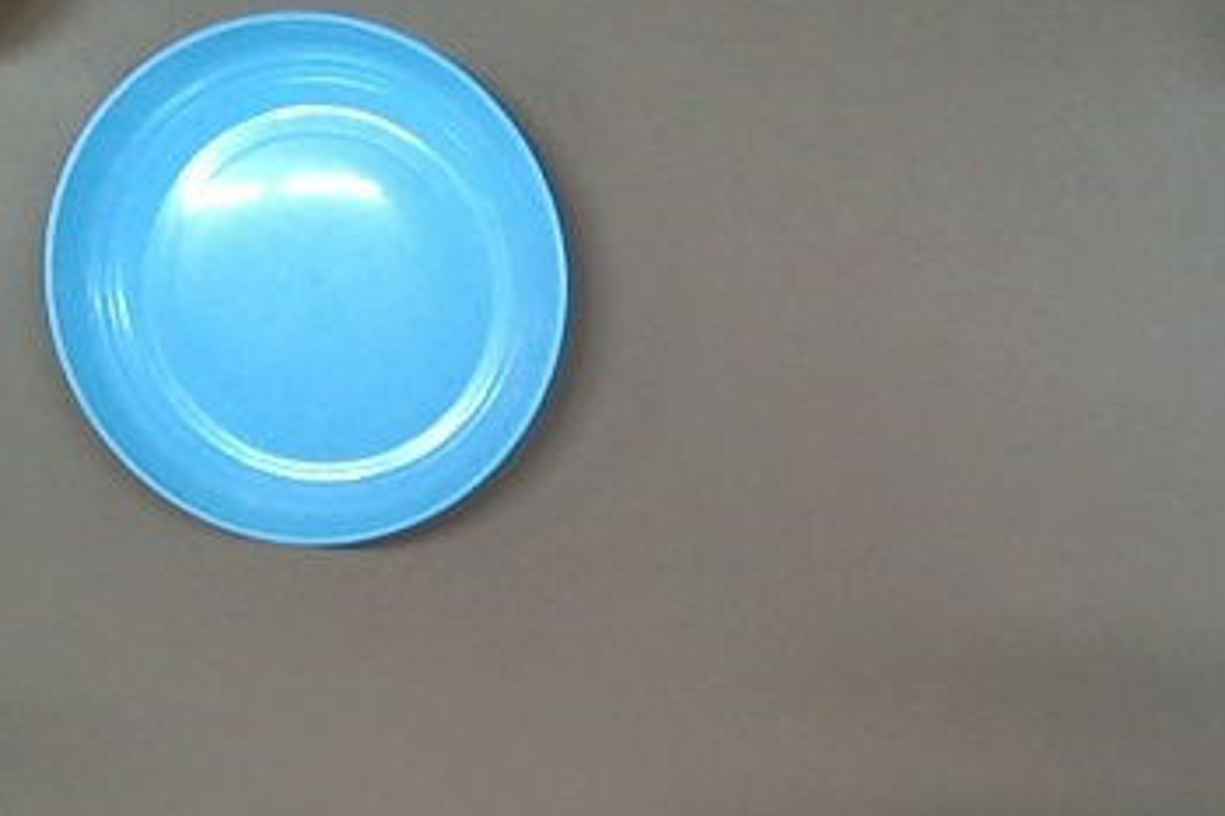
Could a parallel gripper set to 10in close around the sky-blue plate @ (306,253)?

Yes

